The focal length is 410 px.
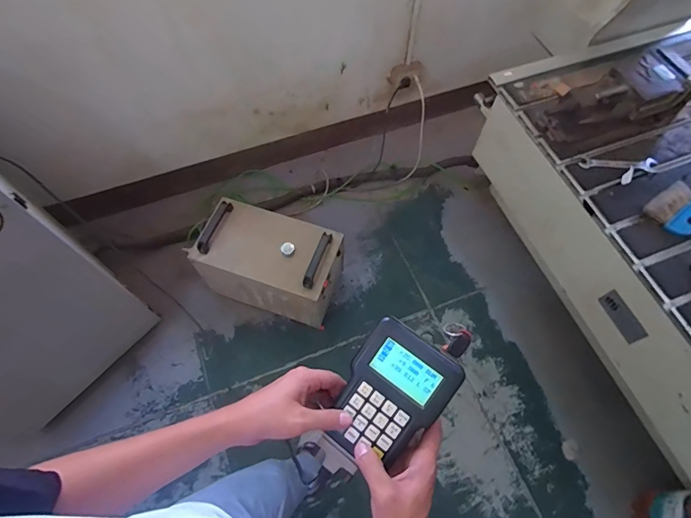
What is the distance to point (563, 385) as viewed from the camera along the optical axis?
59.31 inches

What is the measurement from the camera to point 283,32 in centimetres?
143.4

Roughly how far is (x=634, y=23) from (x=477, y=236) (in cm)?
86.6

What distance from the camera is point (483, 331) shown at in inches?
62.79

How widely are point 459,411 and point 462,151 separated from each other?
1279 mm

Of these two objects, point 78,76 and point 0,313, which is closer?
point 0,313

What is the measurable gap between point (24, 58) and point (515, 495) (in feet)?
6.96

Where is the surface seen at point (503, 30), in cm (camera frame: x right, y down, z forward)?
(72.6, -105.3, 186.6)

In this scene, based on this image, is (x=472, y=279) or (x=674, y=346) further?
(x=472, y=279)

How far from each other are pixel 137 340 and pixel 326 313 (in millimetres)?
718

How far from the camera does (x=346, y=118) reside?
6.044 ft

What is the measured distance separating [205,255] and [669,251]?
128.8cm

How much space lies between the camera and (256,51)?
1472mm

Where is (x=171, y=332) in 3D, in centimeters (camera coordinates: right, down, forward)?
(-66.4, 28.2, 154.9)

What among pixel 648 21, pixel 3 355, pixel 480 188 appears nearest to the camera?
pixel 3 355

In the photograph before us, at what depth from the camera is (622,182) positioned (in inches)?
39.45

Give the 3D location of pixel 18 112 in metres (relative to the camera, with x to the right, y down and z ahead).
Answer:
(-1.128, -0.508, 1.401)

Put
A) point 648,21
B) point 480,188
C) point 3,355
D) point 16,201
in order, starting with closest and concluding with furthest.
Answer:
point 16,201, point 3,355, point 648,21, point 480,188

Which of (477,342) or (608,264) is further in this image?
(477,342)

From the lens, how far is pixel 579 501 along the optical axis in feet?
4.36

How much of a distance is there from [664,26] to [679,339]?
1030mm

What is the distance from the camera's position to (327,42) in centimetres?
150.9

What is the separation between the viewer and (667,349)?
89.4cm
